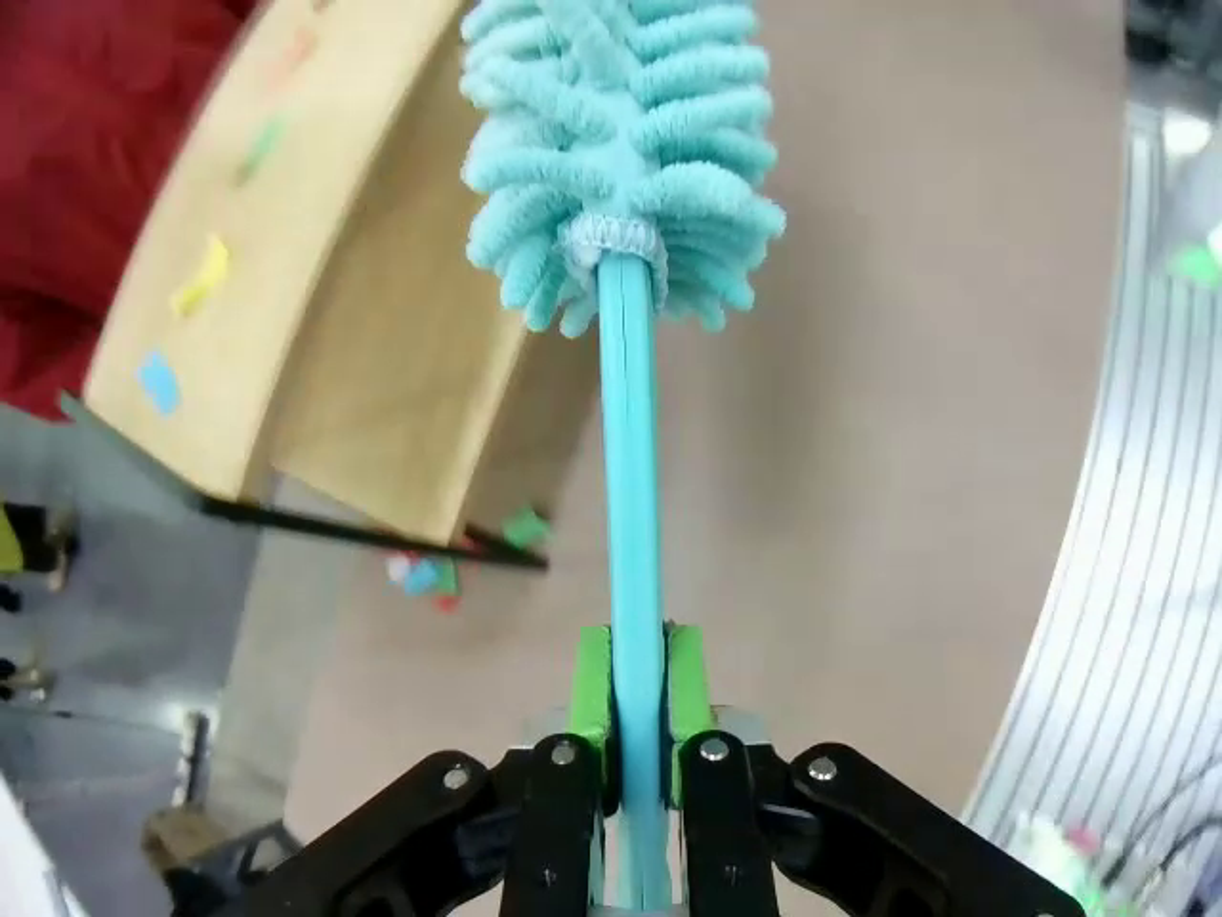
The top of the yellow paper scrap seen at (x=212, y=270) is 34 cm above the table.
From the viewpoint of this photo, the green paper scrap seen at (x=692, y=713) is 12 cm away.
